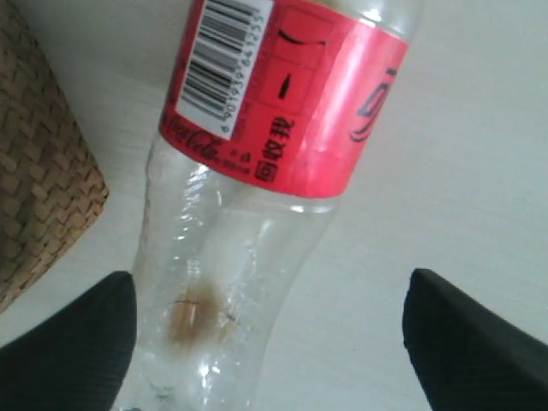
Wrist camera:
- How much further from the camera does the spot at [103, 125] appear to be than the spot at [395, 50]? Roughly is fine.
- 68mm, approximately.
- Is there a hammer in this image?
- No
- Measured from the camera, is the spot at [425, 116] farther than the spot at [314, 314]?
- No
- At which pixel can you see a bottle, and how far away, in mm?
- [248, 171], 106mm
